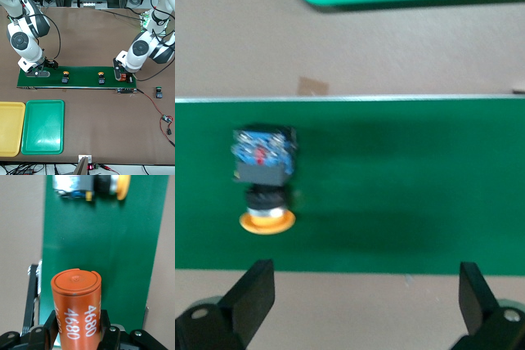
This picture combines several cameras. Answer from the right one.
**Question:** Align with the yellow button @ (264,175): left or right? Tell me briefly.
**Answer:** Left, I think.

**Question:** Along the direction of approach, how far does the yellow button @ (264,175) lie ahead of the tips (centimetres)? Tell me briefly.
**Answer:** That'd be 7.6 centimeters.

